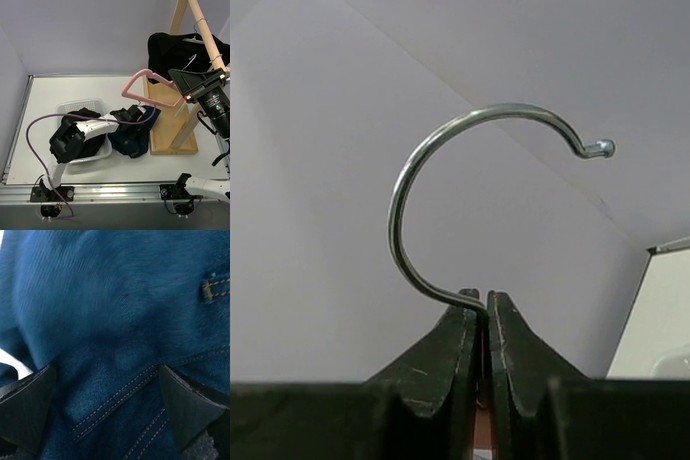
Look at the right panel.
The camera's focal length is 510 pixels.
Find the depth of the spot at column 482, row 147. Use centimeters. A rough figure will do.
102 cm
Checking: how far is the spot at column 525, row 288 from my camera right now in centimeters? A rough figure will do.
101 cm
How far away does the spot at column 405, row 78 sit from the point where this was shot in centimeters? A rough figure will do.
97 cm
Find the distance between the spot at column 372, row 184 and the spot at column 299, row 7. Use centimeters. A rough figure will do.
34 cm
Give the depth of the spot at column 534, row 301 relative to the camera. Use centimeters. A rough figure will do.
102 cm
